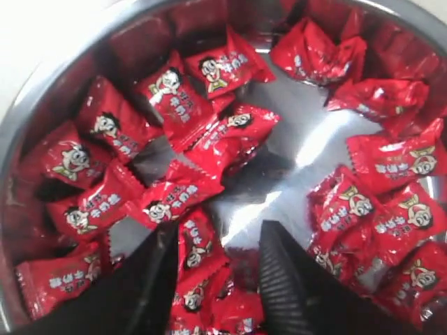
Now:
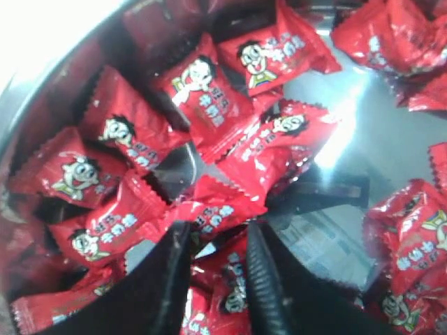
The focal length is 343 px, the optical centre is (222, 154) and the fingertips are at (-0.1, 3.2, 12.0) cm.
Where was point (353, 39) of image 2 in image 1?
[284, 57]
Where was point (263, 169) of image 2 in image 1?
[219, 155]
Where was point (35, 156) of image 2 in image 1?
[41, 144]
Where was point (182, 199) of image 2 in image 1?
[157, 183]
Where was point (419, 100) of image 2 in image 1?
[333, 102]
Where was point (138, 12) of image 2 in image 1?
[123, 34]
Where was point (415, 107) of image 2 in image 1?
[331, 108]
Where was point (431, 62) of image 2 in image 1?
[338, 74]
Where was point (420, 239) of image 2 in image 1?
[337, 207]
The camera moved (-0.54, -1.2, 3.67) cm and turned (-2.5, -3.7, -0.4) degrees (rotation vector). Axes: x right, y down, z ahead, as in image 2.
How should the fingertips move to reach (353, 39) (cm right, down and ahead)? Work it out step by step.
Match in image 1: (284, 57)
Lens distortion: small
Corrected for the turn = (284, 57) rotated by (2.5, 3.7, 0.4) degrees = (309, 40)
Parallax in x = 309 − 353 = -44 px
Pixels from centre = 309 − 222 = 87 px
Depth = (focal length × move right − pixels from centre × move ahead) / parallax = (343 × (-0.54) − 87 × 3.67) / (-44) = (-185.22 − 319.29) / (-44) = -504.51 / (-44) = 11.5 cm
Right of the camera = (x − centre x) × depth / focal length = (353 − 222) × 11.5 / 343 = 4.4 cm
Down from the camera = (y − centre y) × depth / focal length = (39 − 154) × 11.5 / 343 = -3.9 cm
From the fingertips = (right, down, depth) − fingertips = (4.4, -3.9, 11.5) − (-0.1, 3.2, 12.0) = (4.5, -7.1, -0.5) cm
Between the fingers? no
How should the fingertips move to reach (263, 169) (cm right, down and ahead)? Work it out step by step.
Match in image 1: (219, 155)
Lens distortion: small
Corrected for the turn = (219, 155) rotated by (2.5, 3.7, 0.4) degrees = (241, 140)
Parallax in y = 140 − 169 = -29 px
Pixels from centre = 140 − 154 = -14 px
Depth = (focal length × move down − pixels from centre × move ahead) / parallax = (343 × (-1.2) − (-14) × 3.67) / (-29) = (-411.6 − (-51.38)) / (-29) = -360.22 / (-29) = 12.4 cm
Right of the camera = (x − centre x) × depth / focal length = (263 − 222) × 12.4 / 343 = 1.5 cm
Down from the camera = (y − centre y) × depth / focal length = (169 − 154) × 12.4 / 343 = 0.5 cm
From the fingertips = (right, down, depth) − fingertips = (1.5, 0.5, 12.4) − (-0.1, 3.2, 12.0) = (1.6, -2.7, 0.4) cm
Between the fingers? no
